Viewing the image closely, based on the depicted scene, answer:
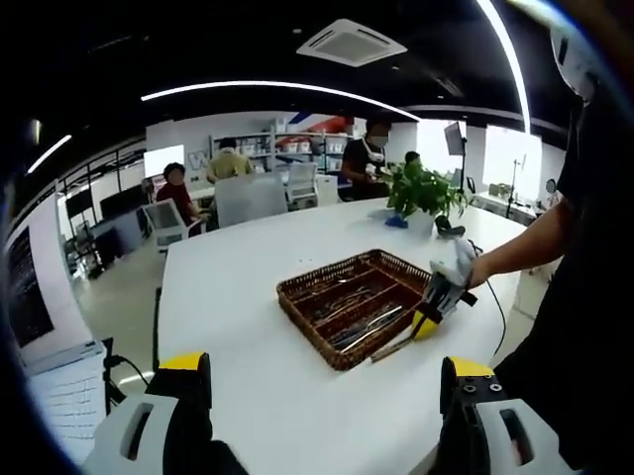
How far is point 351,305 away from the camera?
1.542ft

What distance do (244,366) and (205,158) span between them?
4.837m

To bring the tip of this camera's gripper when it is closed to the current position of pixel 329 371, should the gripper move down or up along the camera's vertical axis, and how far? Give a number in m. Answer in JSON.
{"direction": "down", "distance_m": 0.151}

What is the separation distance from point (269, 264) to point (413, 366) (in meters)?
0.478

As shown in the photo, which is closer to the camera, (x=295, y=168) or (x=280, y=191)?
(x=280, y=191)

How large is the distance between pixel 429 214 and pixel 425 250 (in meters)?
0.237

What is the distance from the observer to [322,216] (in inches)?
41.62

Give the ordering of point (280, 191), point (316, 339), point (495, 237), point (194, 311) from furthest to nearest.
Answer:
point (280, 191) > point (495, 237) > point (194, 311) > point (316, 339)

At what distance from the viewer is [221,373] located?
0.953 ft

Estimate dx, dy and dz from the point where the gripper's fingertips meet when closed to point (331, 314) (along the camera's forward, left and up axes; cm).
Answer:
(31.8, -1.0, -7.9)

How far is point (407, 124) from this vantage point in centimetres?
464.5

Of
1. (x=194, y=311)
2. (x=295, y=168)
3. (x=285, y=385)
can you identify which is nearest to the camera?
(x=285, y=385)

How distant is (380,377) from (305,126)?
17.424 ft

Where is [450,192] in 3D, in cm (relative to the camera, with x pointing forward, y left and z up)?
(76.6, -53.2, 27.1)

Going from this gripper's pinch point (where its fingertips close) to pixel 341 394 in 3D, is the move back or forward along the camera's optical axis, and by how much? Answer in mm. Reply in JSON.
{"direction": "forward", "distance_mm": 157}

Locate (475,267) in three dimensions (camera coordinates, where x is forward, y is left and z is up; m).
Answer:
(0.332, -0.289, -0.025)

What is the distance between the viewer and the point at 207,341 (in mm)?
343

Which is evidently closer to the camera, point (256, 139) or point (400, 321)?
point (400, 321)

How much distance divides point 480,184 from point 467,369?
17.620ft

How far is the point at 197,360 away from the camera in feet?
0.280

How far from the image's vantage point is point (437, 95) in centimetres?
330.9

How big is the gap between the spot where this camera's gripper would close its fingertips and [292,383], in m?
0.243

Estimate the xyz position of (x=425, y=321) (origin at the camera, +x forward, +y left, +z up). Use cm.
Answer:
(36.6, -19.3, -13.1)

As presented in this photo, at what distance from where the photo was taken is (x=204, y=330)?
368mm

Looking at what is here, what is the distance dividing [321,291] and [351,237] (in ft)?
1.178

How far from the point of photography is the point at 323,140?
4.381m

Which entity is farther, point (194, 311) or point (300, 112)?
point (300, 112)
